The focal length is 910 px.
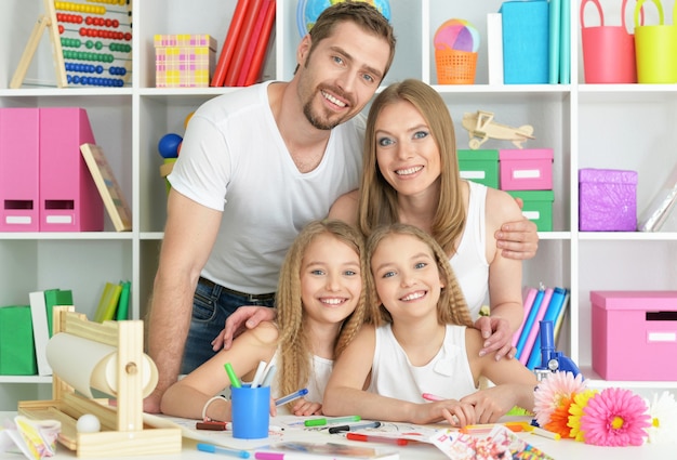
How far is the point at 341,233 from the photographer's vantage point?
6.20ft

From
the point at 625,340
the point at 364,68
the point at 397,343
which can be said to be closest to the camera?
the point at 397,343

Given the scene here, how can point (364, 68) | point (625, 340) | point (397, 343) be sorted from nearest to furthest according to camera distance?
point (397, 343) < point (364, 68) < point (625, 340)

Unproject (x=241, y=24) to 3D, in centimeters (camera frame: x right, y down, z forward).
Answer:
(-31, -66, 290)

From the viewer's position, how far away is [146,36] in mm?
2961

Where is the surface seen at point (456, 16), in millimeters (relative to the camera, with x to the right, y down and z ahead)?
(409, -736, 3129)

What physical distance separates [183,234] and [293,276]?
32cm

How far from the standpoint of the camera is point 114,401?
4.32 feet

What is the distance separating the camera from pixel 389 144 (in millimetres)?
2051

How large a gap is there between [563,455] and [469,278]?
83 centimetres

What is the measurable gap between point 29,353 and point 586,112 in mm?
2018

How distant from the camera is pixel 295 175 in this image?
87.5 inches

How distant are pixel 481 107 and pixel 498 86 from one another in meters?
0.31

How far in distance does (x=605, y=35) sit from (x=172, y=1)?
1.48 metres

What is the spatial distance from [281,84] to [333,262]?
655 mm

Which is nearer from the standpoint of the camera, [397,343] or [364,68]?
[397,343]

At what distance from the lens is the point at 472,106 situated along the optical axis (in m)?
3.09

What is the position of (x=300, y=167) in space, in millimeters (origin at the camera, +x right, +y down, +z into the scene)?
(-96, -156, 2256)

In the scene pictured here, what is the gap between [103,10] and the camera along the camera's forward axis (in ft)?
9.96

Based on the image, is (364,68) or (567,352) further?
(567,352)

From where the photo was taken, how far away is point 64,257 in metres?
3.25

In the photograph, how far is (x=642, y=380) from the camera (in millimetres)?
2723

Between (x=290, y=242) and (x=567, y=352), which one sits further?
(x=567, y=352)
